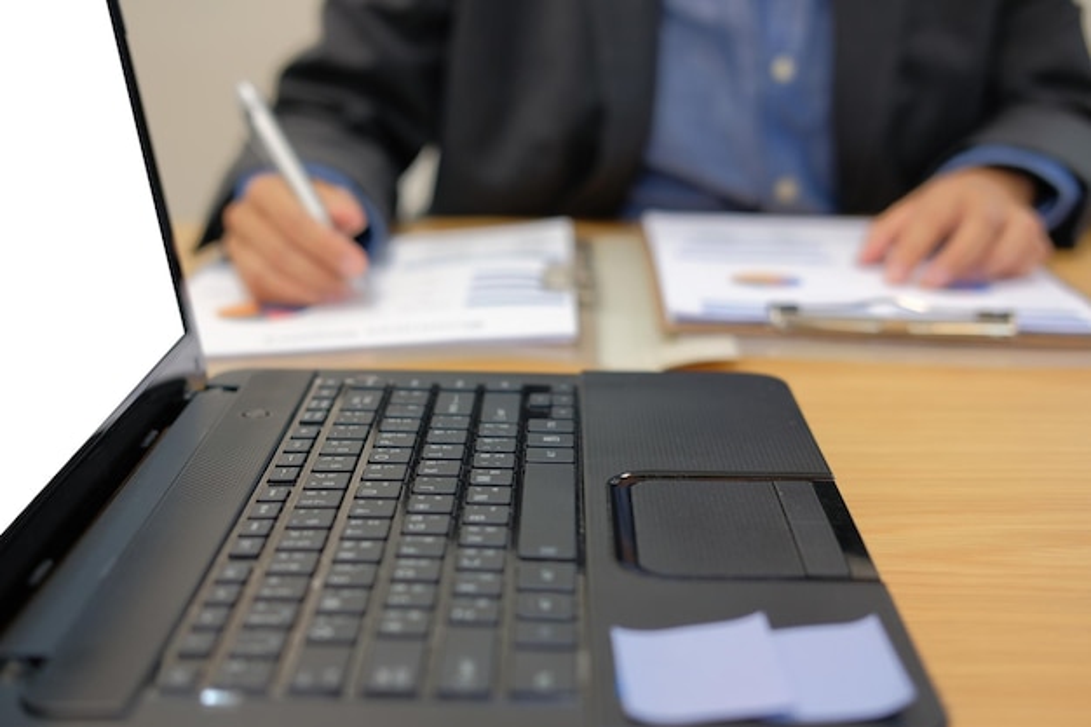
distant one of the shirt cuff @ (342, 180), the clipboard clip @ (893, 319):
The shirt cuff
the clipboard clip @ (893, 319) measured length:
12.5 cm
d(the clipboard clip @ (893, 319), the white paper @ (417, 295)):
25.2 cm
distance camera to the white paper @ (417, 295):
78.7 cm
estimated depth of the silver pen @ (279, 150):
82.3 cm
